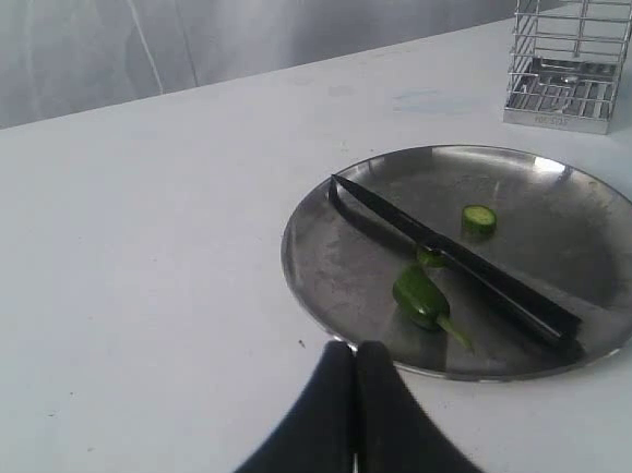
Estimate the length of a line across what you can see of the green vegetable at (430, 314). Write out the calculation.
Real size: about 2.4 cm
Opposite edges: (418, 325), (448, 301)
Size in the image = sqrt((448 - 418)^2 + (325 - 301)^2) = 38 px
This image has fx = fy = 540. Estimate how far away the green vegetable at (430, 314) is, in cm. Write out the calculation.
Distance from the camera = focal length * real size / size in the image = 540 * 2.4 / 38 = 34.1 cm
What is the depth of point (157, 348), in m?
0.33
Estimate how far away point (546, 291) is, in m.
0.34
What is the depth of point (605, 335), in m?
0.31
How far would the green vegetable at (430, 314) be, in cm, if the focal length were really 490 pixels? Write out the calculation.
Distance from the camera = focal length * real size / size in the image = 490 * 2.4 / 38 = 30.9 cm
